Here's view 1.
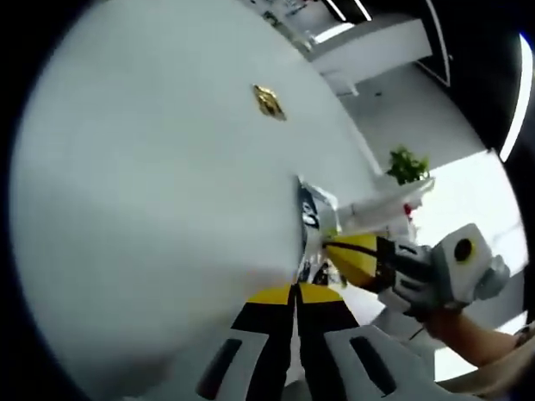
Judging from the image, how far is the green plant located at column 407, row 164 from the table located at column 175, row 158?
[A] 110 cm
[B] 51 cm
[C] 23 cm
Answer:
A
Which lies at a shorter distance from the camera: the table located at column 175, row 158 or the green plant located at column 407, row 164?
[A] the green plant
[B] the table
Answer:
B
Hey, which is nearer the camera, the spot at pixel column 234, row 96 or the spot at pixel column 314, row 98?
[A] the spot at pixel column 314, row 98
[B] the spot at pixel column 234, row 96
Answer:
B
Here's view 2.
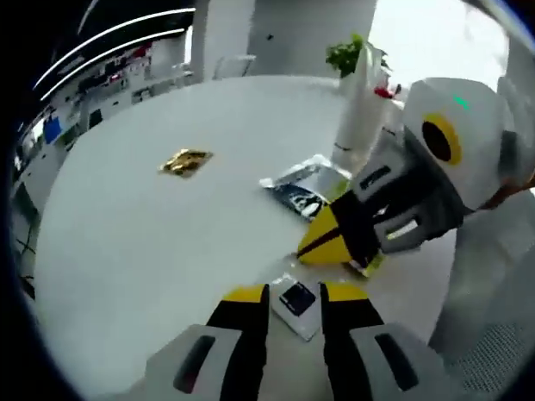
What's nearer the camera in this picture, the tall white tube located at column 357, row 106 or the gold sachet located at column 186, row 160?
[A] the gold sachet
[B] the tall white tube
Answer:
B
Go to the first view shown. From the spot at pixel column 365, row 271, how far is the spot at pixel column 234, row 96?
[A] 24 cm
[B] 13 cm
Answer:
A
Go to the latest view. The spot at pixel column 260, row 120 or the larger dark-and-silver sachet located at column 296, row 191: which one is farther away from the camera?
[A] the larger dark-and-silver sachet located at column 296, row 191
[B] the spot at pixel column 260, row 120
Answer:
B
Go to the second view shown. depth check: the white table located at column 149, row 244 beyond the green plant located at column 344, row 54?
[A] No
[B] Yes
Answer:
A
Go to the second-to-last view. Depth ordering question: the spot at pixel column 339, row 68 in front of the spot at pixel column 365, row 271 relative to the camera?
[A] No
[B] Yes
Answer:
A
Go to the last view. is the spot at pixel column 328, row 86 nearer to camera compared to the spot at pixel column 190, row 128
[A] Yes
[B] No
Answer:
B
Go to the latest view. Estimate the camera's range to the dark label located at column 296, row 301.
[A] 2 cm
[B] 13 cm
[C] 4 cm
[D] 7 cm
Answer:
B
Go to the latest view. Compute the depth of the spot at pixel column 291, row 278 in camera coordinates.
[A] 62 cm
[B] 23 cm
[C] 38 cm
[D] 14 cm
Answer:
D
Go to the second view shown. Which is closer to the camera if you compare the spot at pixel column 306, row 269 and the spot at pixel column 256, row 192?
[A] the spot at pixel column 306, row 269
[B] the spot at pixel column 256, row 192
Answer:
A
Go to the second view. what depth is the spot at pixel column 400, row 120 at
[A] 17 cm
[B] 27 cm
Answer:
A
